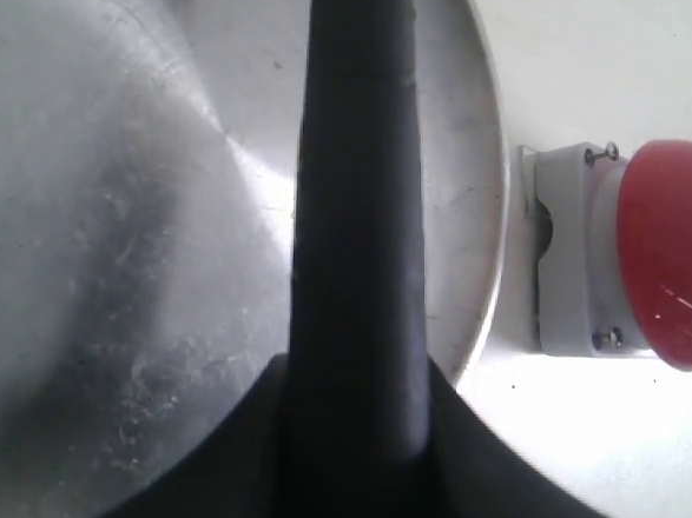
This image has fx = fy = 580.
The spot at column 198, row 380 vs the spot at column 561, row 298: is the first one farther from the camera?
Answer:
Nope.
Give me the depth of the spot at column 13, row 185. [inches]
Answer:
4.6 inches.
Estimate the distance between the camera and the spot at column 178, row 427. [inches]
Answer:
5.3 inches.
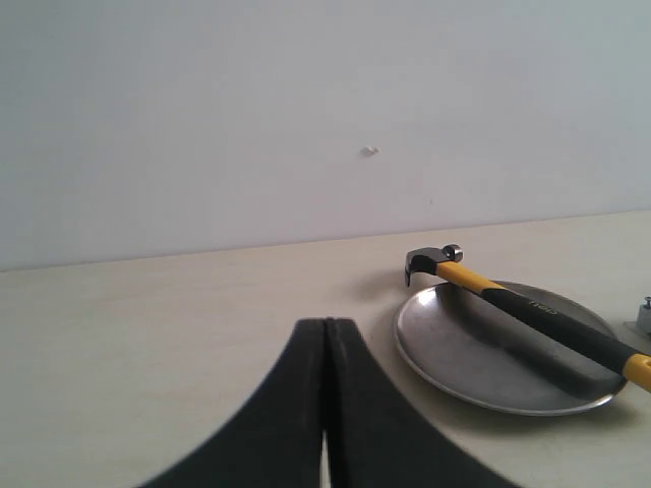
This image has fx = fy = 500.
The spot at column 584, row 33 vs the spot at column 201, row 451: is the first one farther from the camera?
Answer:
Yep.
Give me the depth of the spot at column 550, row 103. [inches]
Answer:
26.2 inches.
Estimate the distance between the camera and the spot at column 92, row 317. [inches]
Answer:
21.5 inches.
